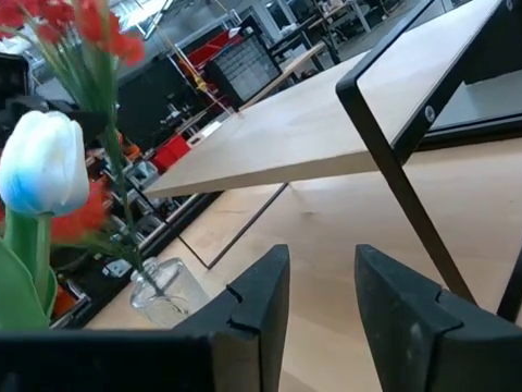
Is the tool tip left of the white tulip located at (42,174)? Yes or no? no
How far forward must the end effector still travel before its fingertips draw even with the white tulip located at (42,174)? I'd say 4.2 cm.
